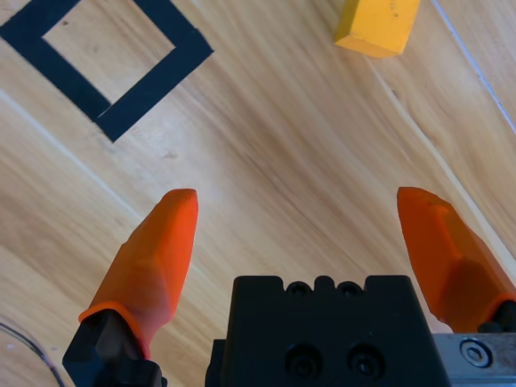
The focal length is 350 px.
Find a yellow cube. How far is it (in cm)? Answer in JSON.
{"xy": [379, 16], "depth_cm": 22.7}
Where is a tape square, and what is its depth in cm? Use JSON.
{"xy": [156, 84], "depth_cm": 25.5}
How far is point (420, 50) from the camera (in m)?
0.276
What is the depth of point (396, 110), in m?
0.285
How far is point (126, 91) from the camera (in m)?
0.254
